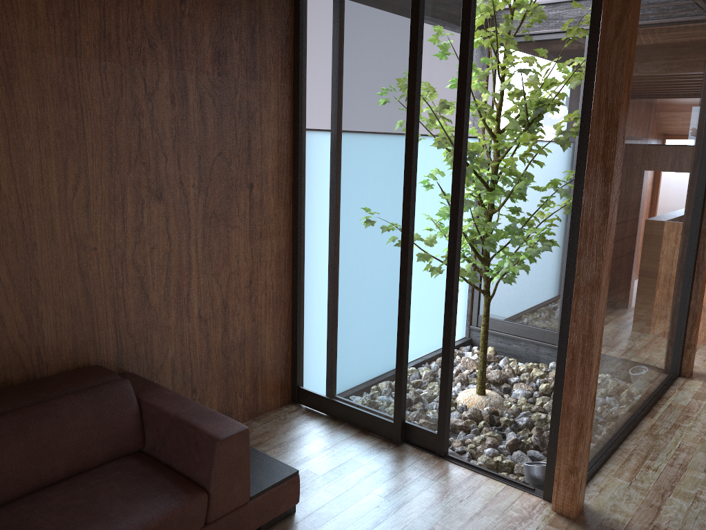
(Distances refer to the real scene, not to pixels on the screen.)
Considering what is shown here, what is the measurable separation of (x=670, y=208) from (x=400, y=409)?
182 centimetres

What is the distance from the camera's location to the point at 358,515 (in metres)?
2.47

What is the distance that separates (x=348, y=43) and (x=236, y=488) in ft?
6.68

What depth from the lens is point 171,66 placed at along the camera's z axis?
260cm

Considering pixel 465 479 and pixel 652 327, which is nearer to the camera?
pixel 465 479

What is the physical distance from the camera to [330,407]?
10.9 ft

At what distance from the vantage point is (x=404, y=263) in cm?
287

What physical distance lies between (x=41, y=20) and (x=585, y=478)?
107 inches

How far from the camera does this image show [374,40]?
2822 millimetres

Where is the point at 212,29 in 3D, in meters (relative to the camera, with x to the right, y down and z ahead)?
(-0.68, -1.07, 2.73)

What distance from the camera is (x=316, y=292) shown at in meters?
3.29

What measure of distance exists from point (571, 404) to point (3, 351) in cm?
217

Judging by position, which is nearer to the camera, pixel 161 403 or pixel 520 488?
pixel 161 403

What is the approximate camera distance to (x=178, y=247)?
2770mm

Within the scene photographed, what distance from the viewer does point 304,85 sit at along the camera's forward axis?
10.3 feet

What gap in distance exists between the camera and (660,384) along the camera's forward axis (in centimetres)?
380

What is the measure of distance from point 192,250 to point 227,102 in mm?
711

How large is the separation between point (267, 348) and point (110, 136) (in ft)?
4.52

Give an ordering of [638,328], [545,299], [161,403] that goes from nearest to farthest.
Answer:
[161,403], [638,328], [545,299]

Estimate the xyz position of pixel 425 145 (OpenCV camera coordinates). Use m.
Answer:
(0.28, -0.56, 2.78)

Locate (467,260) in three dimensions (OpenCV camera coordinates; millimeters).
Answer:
(666, -51, 3910)

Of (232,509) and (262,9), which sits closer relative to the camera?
(232,509)

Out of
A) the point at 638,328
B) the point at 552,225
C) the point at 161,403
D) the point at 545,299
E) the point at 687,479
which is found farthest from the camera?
the point at 545,299
